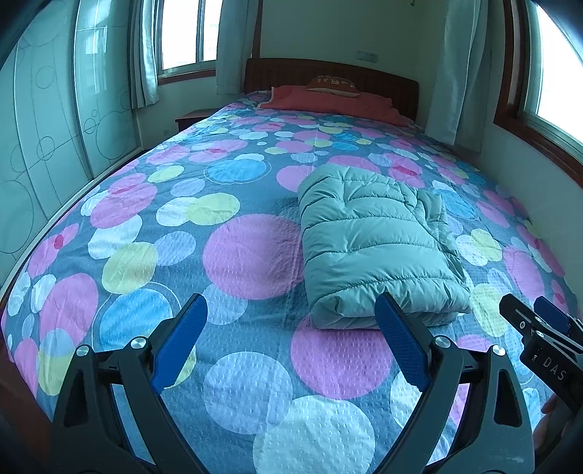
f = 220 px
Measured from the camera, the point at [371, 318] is 21.9 cm away.
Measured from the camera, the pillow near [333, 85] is 123.7 cm away.
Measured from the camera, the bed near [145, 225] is 34.3 cm away.
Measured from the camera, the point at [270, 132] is 80.8 cm away.
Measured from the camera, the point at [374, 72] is 138.6 cm away.
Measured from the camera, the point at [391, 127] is 112.2 cm away.
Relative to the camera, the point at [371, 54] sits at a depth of 133.6 cm.
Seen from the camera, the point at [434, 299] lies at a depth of 19.3 cm.
